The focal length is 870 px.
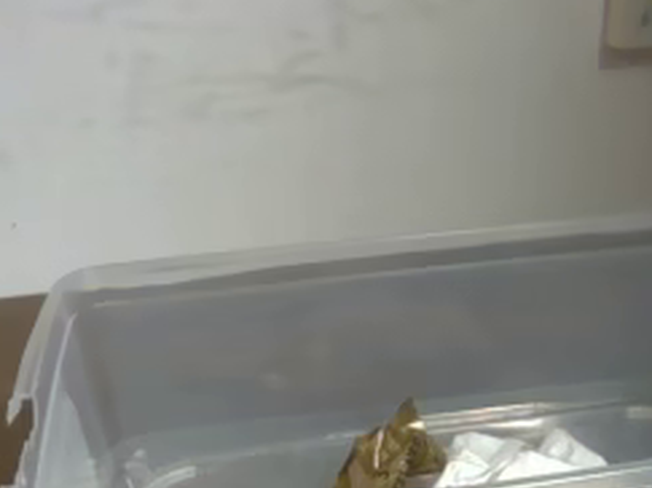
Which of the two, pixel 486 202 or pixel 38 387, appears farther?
pixel 486 202

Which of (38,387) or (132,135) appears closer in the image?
(38,387)

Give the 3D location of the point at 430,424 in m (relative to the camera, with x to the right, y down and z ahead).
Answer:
(0.052, 0.091, 0.428)

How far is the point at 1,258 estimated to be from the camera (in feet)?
1.980

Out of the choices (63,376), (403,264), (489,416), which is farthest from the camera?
(489,416)

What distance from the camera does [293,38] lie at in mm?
591

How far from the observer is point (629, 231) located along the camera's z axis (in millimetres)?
415

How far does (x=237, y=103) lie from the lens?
59.8 cm

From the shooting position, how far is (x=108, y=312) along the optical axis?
372 millimetres

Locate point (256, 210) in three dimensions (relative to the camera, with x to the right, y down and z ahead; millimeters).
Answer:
(-50, -23, 628)

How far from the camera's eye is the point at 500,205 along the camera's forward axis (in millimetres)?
665

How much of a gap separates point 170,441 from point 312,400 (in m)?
0.071

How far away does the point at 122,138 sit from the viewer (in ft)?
1.939

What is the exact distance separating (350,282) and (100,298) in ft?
0.360

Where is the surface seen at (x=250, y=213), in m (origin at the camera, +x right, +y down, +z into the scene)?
(-0.053, -0.021, 0.628)

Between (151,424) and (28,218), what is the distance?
0.248 m

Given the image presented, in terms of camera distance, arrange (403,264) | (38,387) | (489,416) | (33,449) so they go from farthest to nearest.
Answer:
(489,416) > (403,264) > (38,387) > (33,449)

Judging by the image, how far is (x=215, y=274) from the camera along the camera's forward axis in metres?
0.379

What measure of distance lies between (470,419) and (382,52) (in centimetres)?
27.9

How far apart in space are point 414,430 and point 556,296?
0.097 metres

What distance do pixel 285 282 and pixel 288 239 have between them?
0.832 feet

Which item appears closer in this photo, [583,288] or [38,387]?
[38,387]

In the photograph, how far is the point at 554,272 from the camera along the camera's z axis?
0.414 m
